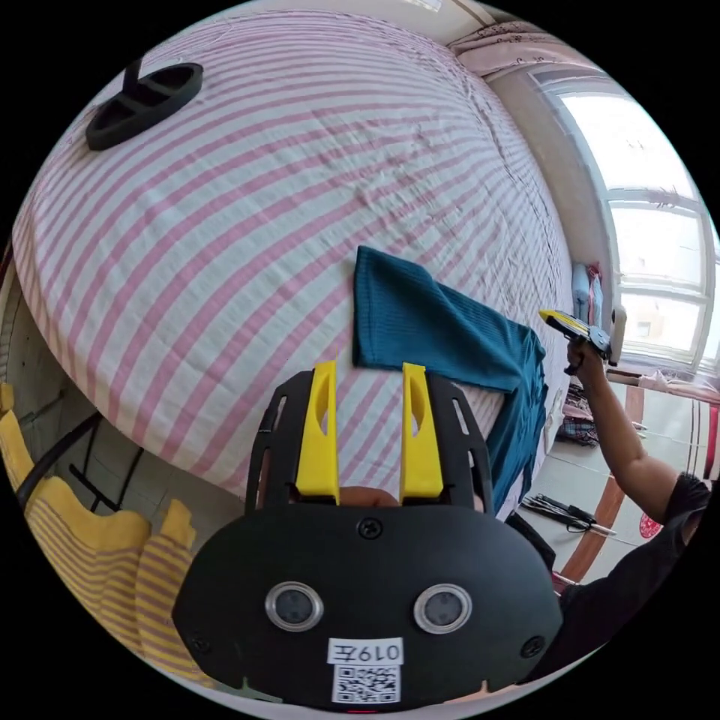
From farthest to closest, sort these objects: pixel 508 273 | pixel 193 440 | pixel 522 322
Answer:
pixel 522 322, pixel 508 273, pixel 193 440

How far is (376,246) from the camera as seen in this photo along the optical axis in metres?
0.278

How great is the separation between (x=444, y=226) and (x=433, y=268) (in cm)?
10.4

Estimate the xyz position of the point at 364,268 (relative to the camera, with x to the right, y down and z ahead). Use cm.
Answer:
(0.4, -13.3, 27.0)

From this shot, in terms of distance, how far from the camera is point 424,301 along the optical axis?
322mm

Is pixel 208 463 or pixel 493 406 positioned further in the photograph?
pixel 493 406

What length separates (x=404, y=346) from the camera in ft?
1.069

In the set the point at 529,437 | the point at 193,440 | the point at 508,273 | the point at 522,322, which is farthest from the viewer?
the point at 529,437

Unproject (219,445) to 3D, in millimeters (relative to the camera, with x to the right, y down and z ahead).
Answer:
(-163, 91, 200)

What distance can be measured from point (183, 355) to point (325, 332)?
0.164m

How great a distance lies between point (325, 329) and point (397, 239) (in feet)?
0.610

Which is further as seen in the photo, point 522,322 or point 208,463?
point 522,322

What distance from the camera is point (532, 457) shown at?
91.5cm

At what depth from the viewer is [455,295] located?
0.367m

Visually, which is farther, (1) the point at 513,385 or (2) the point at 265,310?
(1) the point at 513,385

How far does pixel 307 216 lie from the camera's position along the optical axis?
22.2 centimetres

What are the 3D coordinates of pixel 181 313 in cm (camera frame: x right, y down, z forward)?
(-18.0, -5.2, 16.2)

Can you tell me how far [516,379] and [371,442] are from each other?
527 millimetres

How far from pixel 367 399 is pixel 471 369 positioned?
0.270 m

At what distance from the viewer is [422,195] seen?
30.4 centimetres

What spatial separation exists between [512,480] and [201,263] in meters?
1.285

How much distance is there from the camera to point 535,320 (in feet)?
2.256

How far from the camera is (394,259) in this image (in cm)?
28.2
